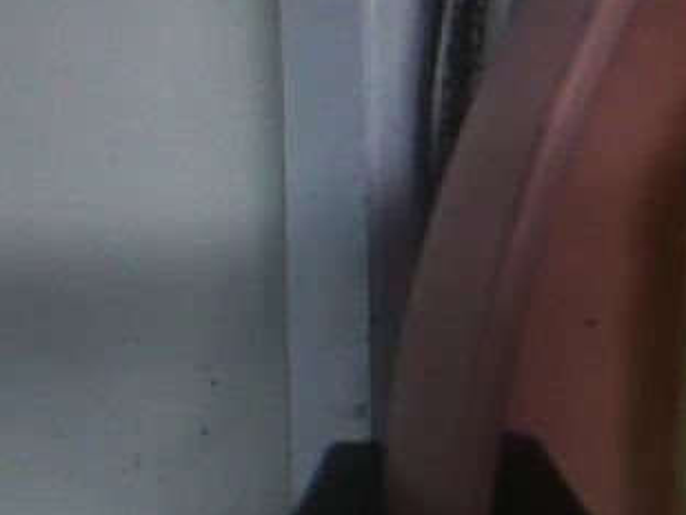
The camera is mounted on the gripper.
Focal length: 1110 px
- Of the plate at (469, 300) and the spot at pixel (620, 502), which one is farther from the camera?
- the spot at pixel (620, 502)
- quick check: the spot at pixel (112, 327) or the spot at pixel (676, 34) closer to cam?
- the spot at pixel (676, 34)
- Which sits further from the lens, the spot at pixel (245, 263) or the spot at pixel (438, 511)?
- the spot at pixel (245, 263)
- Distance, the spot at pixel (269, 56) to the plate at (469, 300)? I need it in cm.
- 8.8 cm
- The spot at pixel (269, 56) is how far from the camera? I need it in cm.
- 17.5 cm
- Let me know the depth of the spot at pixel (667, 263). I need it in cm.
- 13.4 cm
